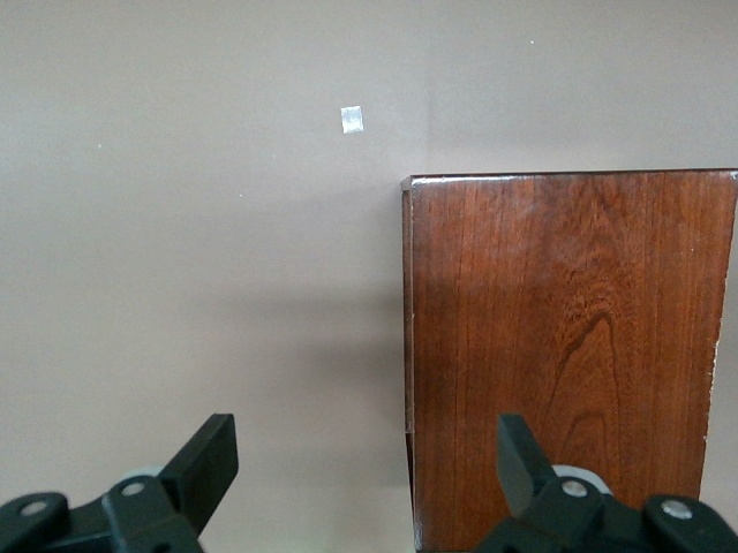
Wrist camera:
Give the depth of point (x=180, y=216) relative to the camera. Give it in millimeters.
Roughly 556 millimeters.

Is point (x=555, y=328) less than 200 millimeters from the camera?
no

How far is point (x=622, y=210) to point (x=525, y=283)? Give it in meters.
Around 0.093 meters, point to point.

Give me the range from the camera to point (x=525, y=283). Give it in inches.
Estimated at 14.1 inches.

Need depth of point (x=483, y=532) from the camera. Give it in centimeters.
Around 40.4 centimeters.

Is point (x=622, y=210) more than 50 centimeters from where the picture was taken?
no

